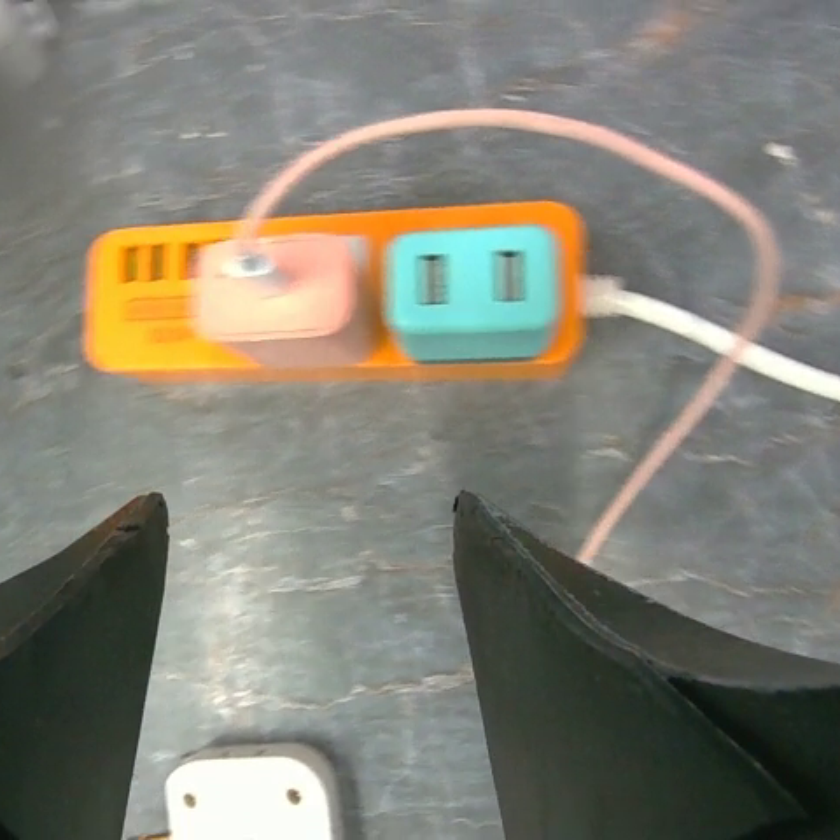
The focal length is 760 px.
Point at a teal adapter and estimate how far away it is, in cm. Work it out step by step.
Location: (468, 293)
Endpoints: (383, 296), (561, 291)
Span in the image = sqrt((561 - 383)^2 + (296 - 291)^2) = 178 px
Physical span ≈ 4.2 cm
Distance = focal length * physical span / span in the image = 760 * 4.2 / 178 = 17.9 cm
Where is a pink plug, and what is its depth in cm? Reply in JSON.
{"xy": [284, 296], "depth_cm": 19.3}
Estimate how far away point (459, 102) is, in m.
0.262
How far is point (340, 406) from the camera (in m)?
0.263
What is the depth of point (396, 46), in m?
0.270
